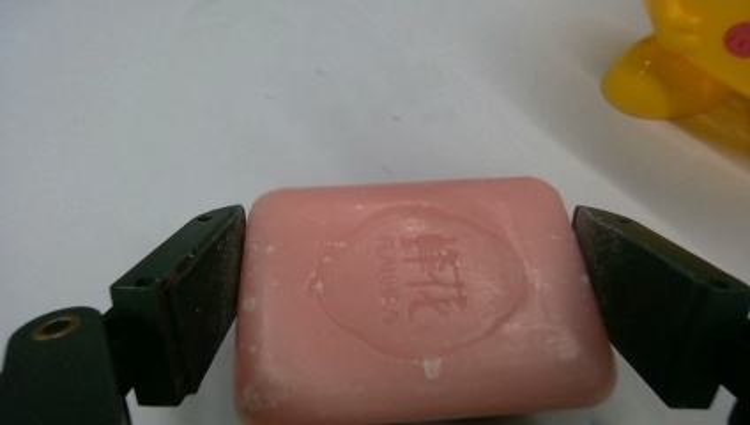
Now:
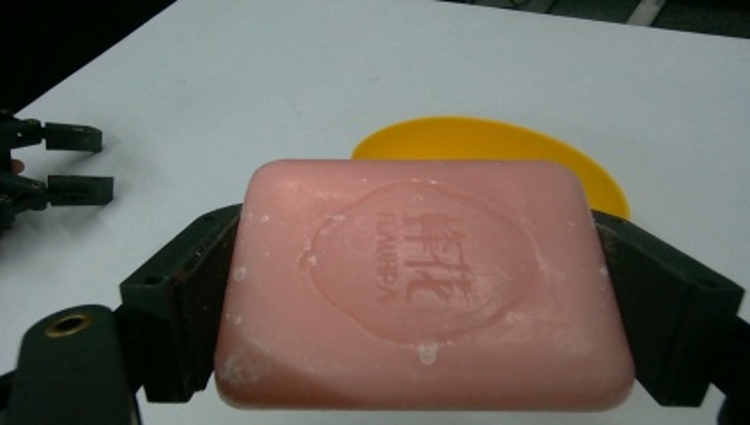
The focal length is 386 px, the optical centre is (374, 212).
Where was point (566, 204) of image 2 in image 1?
moved
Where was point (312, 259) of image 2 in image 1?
moved
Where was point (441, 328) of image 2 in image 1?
moved
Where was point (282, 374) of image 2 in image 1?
moved
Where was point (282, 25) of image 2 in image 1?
out of view
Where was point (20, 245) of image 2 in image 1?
out of view
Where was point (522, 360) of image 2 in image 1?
moved
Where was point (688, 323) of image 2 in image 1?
on the gripper
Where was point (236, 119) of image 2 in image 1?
out of view
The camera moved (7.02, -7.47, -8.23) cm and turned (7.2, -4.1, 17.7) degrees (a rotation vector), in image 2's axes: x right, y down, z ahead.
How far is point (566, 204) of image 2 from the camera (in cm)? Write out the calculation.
In image 1: it moved, so can't triangulate
Depth by eye ≈ 8.1 cm
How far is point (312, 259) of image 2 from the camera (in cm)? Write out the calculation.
In image 1: it moved, so can't triangulate
Depth by eye ≈ 7.5 cm
